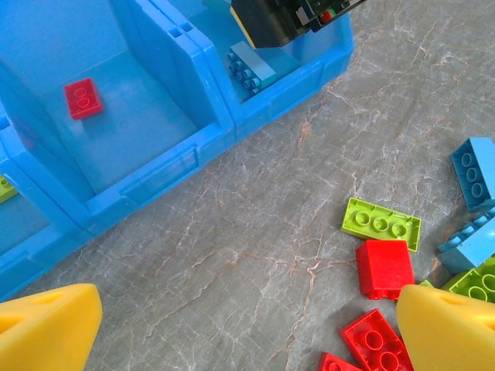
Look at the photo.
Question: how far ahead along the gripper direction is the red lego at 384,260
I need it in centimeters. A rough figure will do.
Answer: 12 cm

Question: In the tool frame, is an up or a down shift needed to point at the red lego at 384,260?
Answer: down

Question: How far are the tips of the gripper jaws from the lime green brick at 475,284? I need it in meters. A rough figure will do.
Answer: 0.24 m

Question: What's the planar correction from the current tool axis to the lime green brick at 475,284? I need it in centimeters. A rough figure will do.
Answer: 18 cm to the right and 10 cm down

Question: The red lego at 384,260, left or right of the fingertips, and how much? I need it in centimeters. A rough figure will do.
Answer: 11 cm to the right

